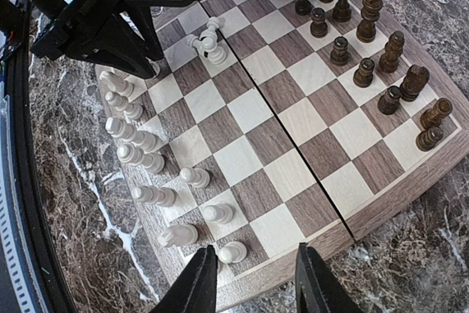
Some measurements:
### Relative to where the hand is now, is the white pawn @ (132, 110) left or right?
Should be left.

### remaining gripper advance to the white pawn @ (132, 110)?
The white pawn @ (132, 110): 15.7 centimetres.

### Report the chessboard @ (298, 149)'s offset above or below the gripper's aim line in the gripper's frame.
Shift 2.4 centimetres down.

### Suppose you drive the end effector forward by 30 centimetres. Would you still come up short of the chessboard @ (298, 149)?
No

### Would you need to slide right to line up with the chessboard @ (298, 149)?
Yes

